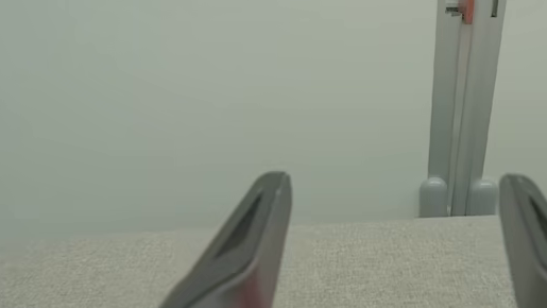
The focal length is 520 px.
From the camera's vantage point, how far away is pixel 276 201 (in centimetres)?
9.7

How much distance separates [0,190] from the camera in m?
0.764

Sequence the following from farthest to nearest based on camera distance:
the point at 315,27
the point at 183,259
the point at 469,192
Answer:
the point at 469,192 > the point at 315,27 > the point at 183,259

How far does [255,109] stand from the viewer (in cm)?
68.5

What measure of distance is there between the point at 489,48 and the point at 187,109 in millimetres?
390

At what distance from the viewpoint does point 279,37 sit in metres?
0.641

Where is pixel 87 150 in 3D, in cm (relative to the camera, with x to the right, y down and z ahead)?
(-23.6, -0.5, 72.9)

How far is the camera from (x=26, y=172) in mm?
750

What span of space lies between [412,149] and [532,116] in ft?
0.552

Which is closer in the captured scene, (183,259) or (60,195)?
(183,259)

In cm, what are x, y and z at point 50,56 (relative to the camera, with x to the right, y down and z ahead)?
(-26.0, -11.6, 67.6)

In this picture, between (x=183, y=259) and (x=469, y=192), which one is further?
(x=469, y=192)

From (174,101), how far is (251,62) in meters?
0.110

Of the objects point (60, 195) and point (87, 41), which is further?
point (60, 195)

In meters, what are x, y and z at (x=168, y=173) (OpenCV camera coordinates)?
(-0.137, 0.026, 0.735)

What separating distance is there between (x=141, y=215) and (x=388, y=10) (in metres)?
0.437

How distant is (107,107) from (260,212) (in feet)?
2.103

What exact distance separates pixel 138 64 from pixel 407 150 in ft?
1.176

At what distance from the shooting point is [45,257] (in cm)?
41.3

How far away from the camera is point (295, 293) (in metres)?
0.334

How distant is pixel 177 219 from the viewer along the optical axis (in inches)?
30.10

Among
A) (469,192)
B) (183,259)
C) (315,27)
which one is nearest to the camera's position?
(183,259)

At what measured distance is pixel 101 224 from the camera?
77.6cm
